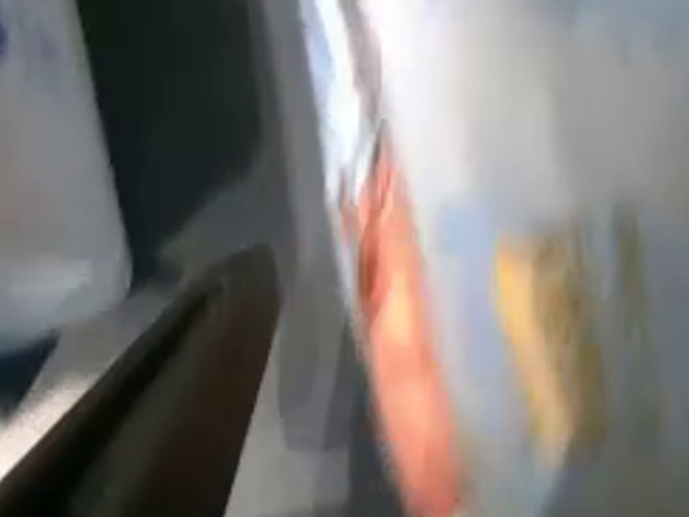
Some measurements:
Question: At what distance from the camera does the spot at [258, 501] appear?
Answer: Roughly 7.0 inches.

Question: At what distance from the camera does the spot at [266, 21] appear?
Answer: Roughly 7.0 inches.

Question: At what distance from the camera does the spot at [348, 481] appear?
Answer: Roughly 7.1 inches.

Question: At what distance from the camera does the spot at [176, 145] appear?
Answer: Roughly 7.1 inches.

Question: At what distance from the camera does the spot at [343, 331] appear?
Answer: Roughly 7.0 inches.

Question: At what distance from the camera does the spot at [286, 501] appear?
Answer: Roughly 7.0 inches.

